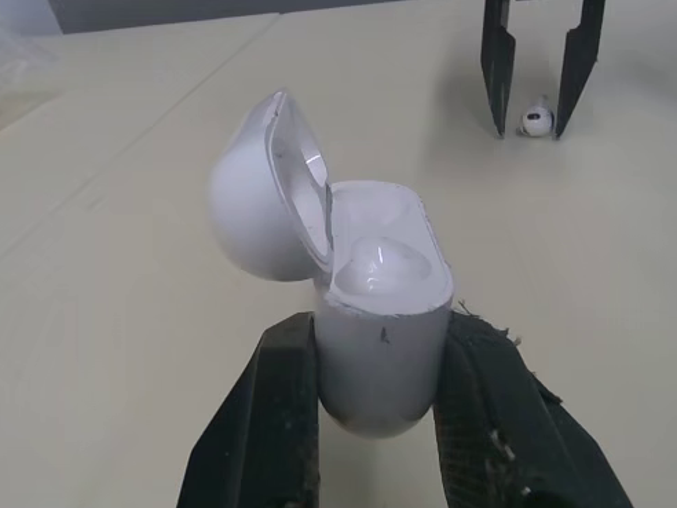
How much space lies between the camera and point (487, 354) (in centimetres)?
7.5

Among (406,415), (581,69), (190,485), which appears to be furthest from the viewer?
(581,69)

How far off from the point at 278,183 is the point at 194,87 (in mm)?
431

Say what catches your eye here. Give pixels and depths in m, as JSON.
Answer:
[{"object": "earbud", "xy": [535, 119], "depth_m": 0.299}]

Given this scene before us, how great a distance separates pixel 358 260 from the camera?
0.081 m

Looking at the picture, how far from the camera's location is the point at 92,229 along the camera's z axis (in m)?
0.300

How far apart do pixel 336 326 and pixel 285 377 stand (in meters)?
0.011

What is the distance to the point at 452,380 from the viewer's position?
7.7 centimetres

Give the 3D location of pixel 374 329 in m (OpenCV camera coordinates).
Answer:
(0.005, 0.010, 0.074)

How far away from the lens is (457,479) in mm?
73

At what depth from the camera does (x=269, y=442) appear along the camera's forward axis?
0.207ft

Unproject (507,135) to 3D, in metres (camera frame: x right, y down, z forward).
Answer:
(0.093, -0.065, 0.304)

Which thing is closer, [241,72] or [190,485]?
[190,485]

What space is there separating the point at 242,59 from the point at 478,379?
498 mm

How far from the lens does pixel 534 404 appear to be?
2.60 inches

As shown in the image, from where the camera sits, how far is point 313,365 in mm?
75

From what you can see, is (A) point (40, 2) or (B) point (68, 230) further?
(A) point (40, 2)

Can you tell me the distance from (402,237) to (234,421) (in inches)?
1.55
